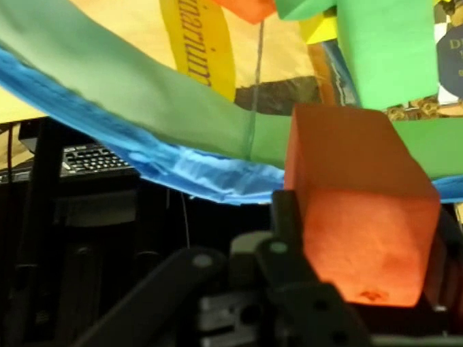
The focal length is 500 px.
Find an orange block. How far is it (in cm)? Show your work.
Pixel: (357, 179)
Endpoints: (298, 201), (439, 212)
Size in the image = √((439 - 298)² + (212 - 201)²) = 141 px
Real size ≈ 4.0 cm
Depth = focal length × real size / size in the image = 500 × 4.0 / 141 = 14.2 cm
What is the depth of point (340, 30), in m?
0.23
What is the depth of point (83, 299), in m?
0.97
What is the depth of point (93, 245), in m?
1.02
